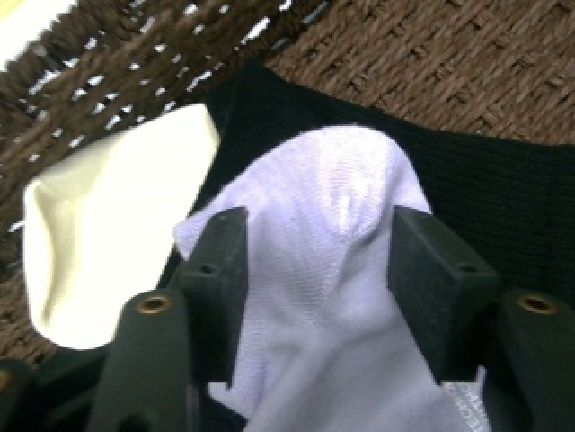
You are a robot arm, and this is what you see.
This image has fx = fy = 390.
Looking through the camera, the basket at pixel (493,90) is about 5.7 in away.
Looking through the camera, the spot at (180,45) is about 5.3 in away.
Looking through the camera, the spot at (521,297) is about 2.7 in away.
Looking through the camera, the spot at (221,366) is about 2.8 in away.
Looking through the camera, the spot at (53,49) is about 4.4 in away.
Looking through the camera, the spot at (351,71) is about 6.1 in away.
